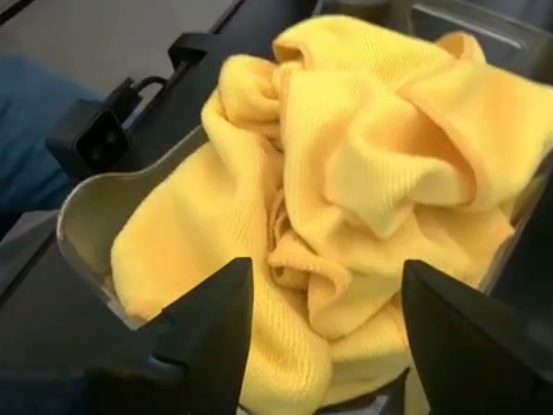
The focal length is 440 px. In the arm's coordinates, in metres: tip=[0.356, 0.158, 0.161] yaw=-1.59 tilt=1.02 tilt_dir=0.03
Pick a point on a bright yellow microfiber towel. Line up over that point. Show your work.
Bright yellow microfiber towel: pixel (362, 166)
Spot straight below the gripper: (334, 386)
Gap right in the image ≈ 0.014 m
Gap up in the image ≈ 0.058 m
Image right, in the arm's axes = (cos(yaw), sin(yaw)) = (cos(-1.59), sin(-1.59)) = (-0.019, -1.000)
Image up, in the arm's axes = (-sin(yaw), cos(yaw)) = (1.000, -0.019)
Move = gap right · image right + gap up · image up = 0.014 · (-0.019, -1.000) + 0.058 · (1.000, -0.019) = (0.058, -0.015) m
Goal = tip + move = (0.356, 0.158) + (0.058, -0.015) = (0.414, 0.143) m
Length of the move = √(0.058² + (-0.015)²) = 0.060 m
Lined up to begin with (within 0.02 m)? 0.060 ≥ 0.02, so no
